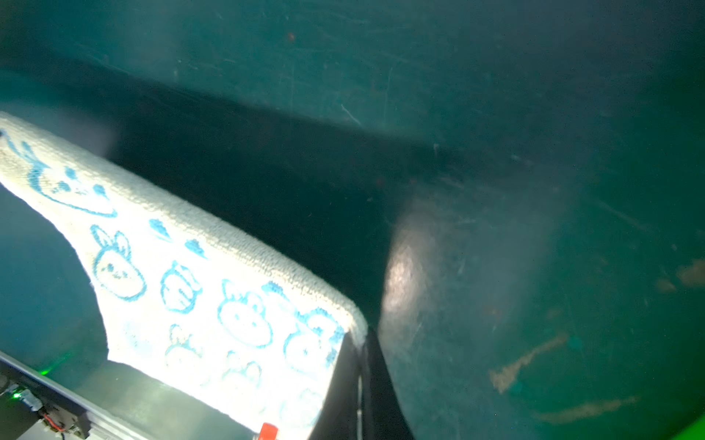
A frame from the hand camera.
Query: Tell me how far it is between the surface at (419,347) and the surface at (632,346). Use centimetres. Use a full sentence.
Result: The distance separating the surface at (419,347) and the surface at (632,346) is roughly 10.8cm.
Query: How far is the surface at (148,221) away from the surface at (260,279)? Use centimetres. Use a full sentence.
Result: The distance of the surface at (148,221) from the surface at (260,279) is about 6.4cm.
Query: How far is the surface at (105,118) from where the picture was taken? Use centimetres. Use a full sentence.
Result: From the viewpoint of this photo, the surface at (105,118) is 16.2cm away.
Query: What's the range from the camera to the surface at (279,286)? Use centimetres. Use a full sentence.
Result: The camera is separated from the surface at (279,286) by 10.9cm.
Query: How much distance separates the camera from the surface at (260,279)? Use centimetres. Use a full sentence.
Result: The surface at (260,279) has a depth from the camera of 11.4cm.
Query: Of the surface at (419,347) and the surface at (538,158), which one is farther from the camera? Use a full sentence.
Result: Seen from the camera, of the surface at (538,158) and the surface at (419,347) the further one is the surface at (419,347).
